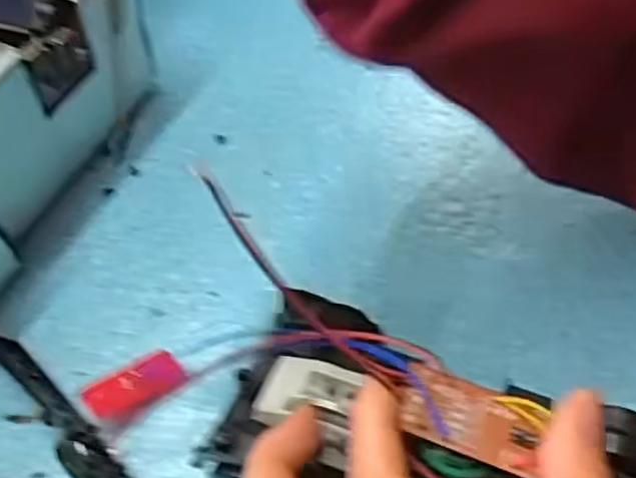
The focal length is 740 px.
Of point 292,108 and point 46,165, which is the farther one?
point 292,108

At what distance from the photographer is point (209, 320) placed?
30.6 cm

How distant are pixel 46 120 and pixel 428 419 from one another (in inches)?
8.22

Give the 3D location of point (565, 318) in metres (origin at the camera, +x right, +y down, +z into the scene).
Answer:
(0.102, 0.033, 0.305)

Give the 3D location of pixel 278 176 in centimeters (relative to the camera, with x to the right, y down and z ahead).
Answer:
(-1.9, -3.0, 35.5)

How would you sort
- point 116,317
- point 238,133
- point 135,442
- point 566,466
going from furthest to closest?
point 238,133
point 116,317
point 135,442
point 566,466

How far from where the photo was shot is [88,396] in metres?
0.278

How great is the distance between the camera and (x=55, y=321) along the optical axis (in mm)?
308

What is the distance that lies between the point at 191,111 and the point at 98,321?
0.128m

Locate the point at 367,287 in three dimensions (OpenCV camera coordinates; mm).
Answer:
(21, 20, 314)

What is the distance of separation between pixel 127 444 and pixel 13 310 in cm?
8.1

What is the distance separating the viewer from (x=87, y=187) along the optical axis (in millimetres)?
352

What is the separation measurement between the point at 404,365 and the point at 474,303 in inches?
3.54

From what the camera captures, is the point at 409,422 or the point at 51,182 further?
the point at 51,182

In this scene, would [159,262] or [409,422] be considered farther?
[159,262]

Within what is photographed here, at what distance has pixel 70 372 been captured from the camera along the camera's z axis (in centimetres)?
29.4

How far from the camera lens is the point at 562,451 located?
0.200m

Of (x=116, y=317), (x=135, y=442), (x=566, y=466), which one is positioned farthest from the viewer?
(x=116, y=317)

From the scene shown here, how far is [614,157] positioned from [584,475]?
5.06 inches

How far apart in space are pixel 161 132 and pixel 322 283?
0.124 meters

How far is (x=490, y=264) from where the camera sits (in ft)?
1.057

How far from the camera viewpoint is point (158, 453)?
0.896ft

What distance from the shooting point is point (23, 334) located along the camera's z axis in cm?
30.3
